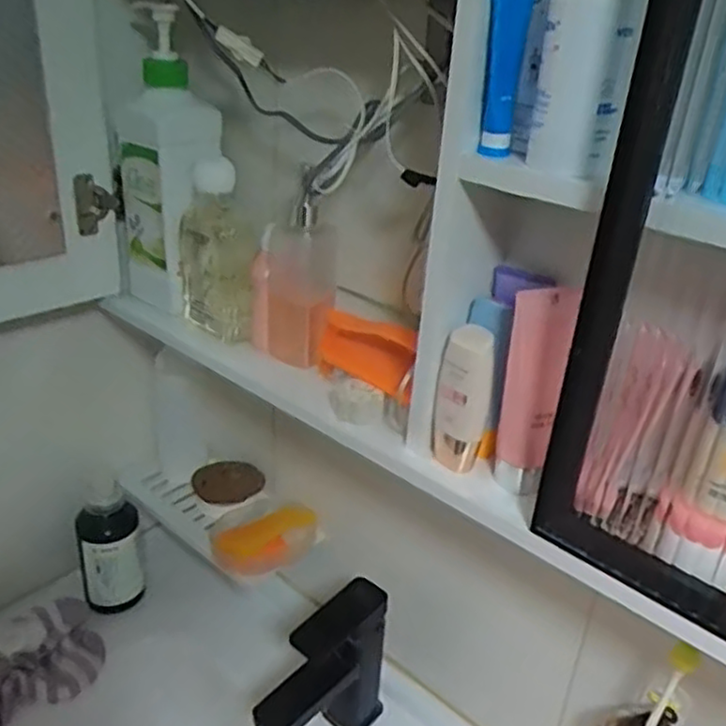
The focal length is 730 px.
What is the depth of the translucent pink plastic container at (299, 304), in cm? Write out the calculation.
Endpoints: (295, 227), (292, 365)
Actual span: about 12.9 cm
Span in the image = sqrt((295 - 292)^2 + (365 - 227)^2) = 138 px
Depth = focal length * actual span / span in the image = 730 * 12.9 / 138 = 68.2 cm
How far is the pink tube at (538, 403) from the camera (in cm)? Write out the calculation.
Endpoints: (550, 287), (509, 492)
Actual span: about 14.4 cm
Span in the image = sqrt((550 - 509)^2 + (492 - 287)^2) = 209 px
Depth = focal length * actual span / span in the image = 730 * 14.4 / 209 = 50.3 cm
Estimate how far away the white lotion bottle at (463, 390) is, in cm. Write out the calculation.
Endpoints: (471, 324), (455, 472)
Actual span: about 10.8 cm
Span in the image = sqrt((471 - 455)^2 + (472 - 324)^2) = 149 px
Depth = focal length * actual span / span in the image = 730 * 10.8 / 149 = 52.9 cm
